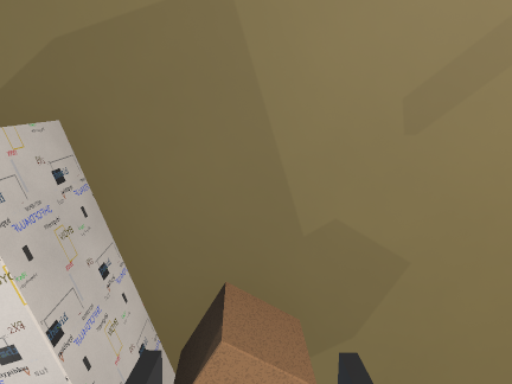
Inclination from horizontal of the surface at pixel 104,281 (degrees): 90°
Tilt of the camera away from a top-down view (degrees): 14°
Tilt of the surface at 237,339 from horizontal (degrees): 90°
